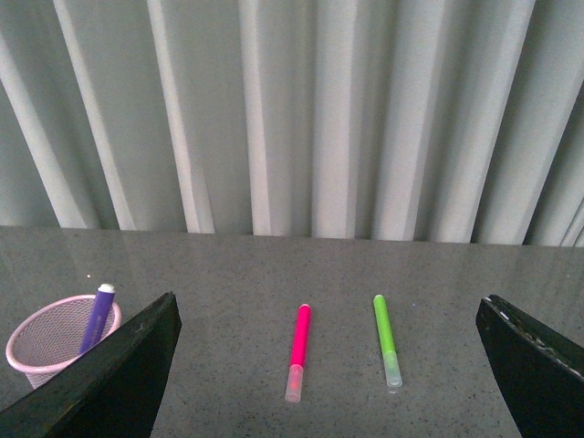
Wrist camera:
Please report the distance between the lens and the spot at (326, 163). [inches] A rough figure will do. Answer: The range from the camera to the spot at (326, 163) is 23 in.
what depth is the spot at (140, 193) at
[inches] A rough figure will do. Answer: In this image, the depth of the spot at (140, 193) is roughly 26 in.
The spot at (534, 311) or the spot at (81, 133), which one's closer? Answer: Of the spot at (81, 133) and the spot at (534, 311), the camera is closer to the spot at (534, 311).
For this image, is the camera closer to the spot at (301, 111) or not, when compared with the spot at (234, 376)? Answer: No
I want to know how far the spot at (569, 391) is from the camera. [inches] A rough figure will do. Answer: The image puts the spot at (569, 391) at a depth of 3 in.
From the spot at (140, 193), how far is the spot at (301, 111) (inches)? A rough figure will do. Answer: The Euclidean distance from the spot at (140, 193) to the spot at (301, 111) measures 13 in.
